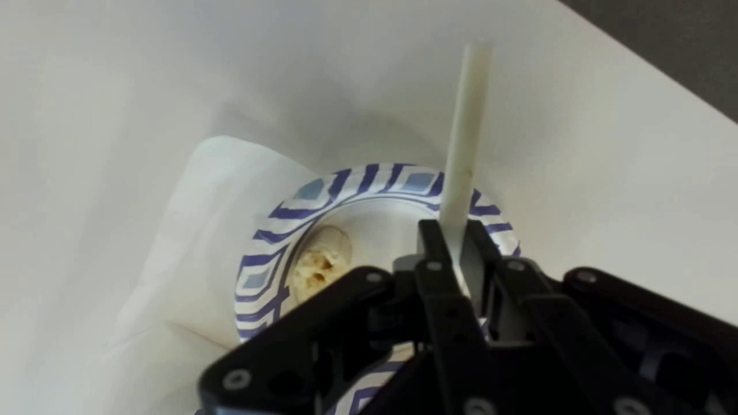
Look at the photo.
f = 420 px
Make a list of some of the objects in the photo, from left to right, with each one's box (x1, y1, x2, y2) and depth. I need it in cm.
white paper napkin: [85, 137, 315, 415], 24.5 cm
blue patterned paper plate: [235, 164, 520, 415], 21.3 cm
banana piece: [291, 226, 352, 304], 22.6 cm

